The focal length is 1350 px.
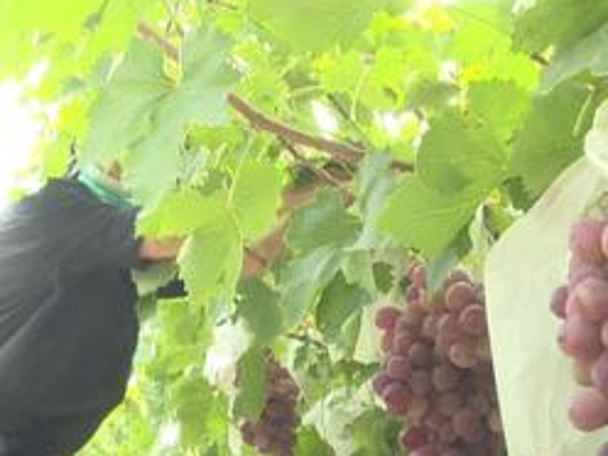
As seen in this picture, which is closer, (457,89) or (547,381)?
(547,381)

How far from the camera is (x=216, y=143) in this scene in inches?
61.7

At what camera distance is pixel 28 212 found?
106 inches

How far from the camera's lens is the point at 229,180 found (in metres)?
1.50

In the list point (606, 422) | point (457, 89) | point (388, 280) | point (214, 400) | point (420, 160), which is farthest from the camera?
point (214, 400)

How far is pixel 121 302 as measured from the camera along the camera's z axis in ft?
8.92

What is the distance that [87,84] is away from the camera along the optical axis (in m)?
1.54

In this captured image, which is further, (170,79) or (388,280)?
(388,280)

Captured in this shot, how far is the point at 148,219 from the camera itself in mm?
1384

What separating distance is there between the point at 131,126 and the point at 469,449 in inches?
23.7

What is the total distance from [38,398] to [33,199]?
0.40m

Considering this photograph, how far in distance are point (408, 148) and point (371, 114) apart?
0.09 metres

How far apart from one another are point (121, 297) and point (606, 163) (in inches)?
75.6

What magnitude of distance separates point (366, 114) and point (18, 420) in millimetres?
1430

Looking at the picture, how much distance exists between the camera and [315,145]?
1.41 m

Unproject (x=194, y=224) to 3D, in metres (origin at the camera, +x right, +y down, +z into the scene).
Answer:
(-0.12, 0.00, 1.46)

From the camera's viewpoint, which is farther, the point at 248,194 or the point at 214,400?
the point at 214,400

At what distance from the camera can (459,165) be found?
1.12 m

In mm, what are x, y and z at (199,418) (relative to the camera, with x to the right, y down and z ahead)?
(-196, 358, 2546)

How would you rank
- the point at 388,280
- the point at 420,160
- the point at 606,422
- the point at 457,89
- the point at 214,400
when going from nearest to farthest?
1. the point at 606,422
2. the point at 420,160
3. the point at 457,89
4. the point at 388,280
5. the point at 214,400

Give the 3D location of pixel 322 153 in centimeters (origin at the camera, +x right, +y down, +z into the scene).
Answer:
(2, -8, 153)

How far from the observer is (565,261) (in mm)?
996

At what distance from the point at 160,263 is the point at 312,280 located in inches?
41.9
